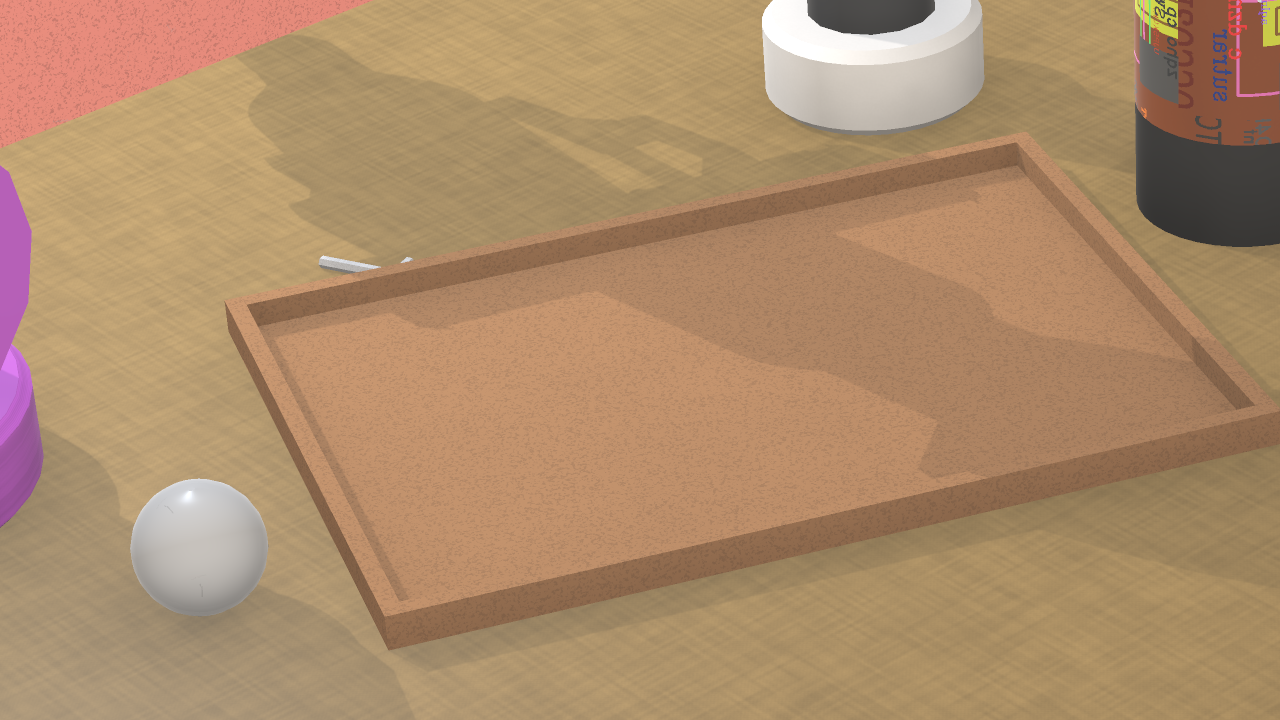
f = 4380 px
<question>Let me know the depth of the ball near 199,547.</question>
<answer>134 cm.</answer>
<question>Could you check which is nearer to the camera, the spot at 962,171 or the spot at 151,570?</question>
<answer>The spot at 151,570.</answer>
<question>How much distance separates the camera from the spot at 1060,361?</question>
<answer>147 cm.</answer>
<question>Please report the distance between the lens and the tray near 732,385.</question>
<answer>147 cm.</answer>
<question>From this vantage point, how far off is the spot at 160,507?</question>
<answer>135 cm.</answer>
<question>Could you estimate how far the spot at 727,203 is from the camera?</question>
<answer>156 cm.</answer>
